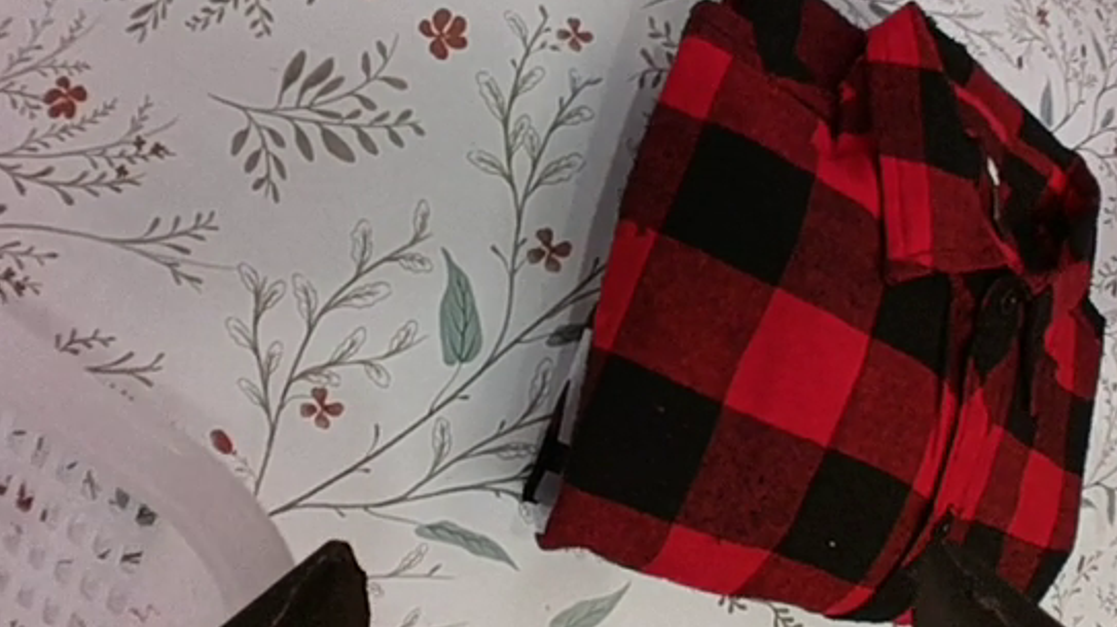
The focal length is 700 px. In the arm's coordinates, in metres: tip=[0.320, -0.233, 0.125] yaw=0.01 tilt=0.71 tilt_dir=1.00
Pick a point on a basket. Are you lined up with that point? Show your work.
Basket: at (132, 543)
Going straight down, the gripper lands at: (472, 446)
Error right in the image: about -0.110 m
Error up in the image: about -0.033 m
Image right, in the arm's axes = (cos(yaw), sin(yaw)) = (cos(0.01), sin(0.01)) = (1.000, 0.010)
Image up, in the arm's axes = (-sin(yaw), cos(yaw)) = (-0.010, 1.000)
Move = error right * image right + error up * image up = -0.110 * (1.000, 0.010) + (-0.033) * (-0.010, 1.000) = (-0.110, -0.034) m
Target = tip + move = (0.320, -0.233) + (-0.110, -0.034) = (0.210, -0.267) m
Distance to move = sqrt((-0.110)^2 + (-0.034)^2) = 0.115 m
Lined up (within 0.02 m)? 0.115 >= 0.02, so no
